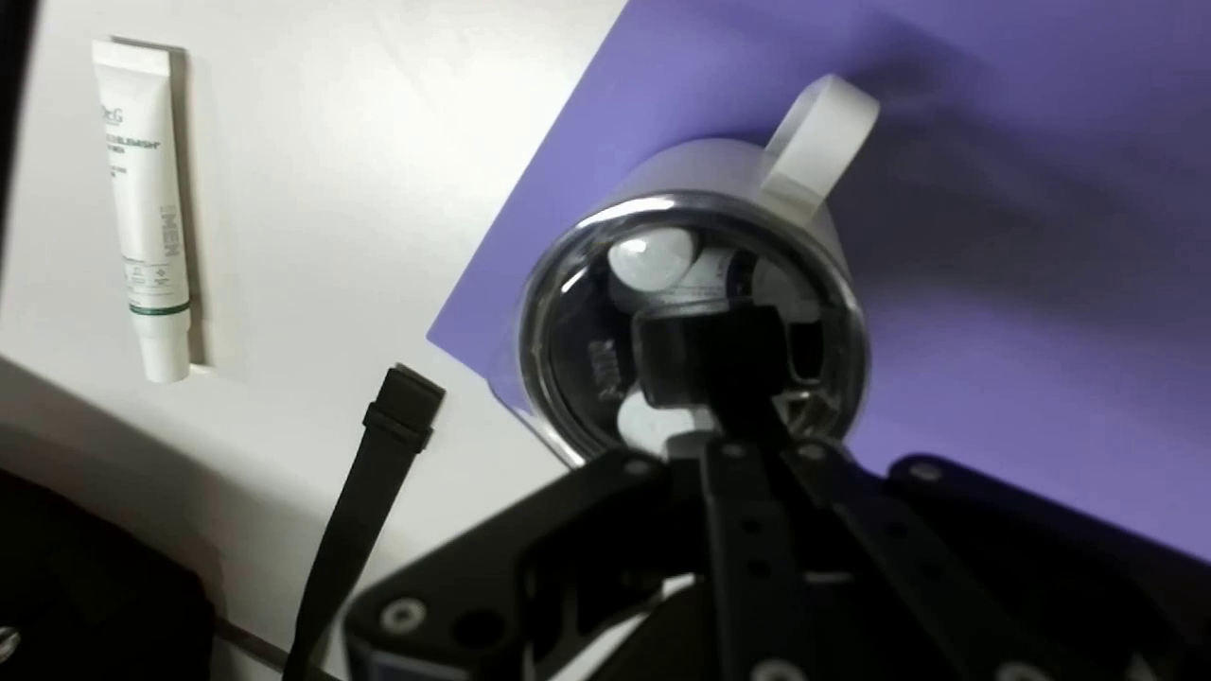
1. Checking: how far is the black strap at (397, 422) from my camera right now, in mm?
Approximately 316 millimeters.
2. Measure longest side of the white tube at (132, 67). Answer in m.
Approximately 0.143 meters.
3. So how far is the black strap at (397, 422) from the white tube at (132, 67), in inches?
Approximately 6.9 inches.
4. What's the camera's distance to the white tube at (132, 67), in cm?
Approximately 27.0 centimeters.
